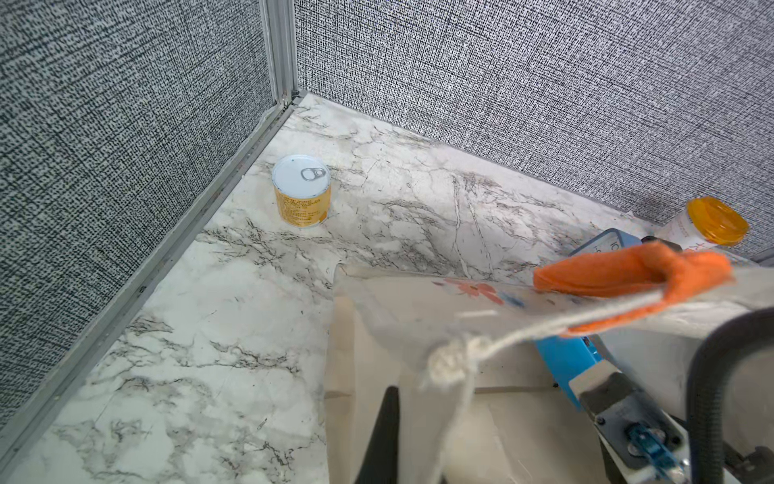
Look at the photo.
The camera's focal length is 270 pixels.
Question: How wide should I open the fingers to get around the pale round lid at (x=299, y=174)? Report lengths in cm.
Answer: about 7 cm

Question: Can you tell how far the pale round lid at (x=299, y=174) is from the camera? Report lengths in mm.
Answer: about 361 mm

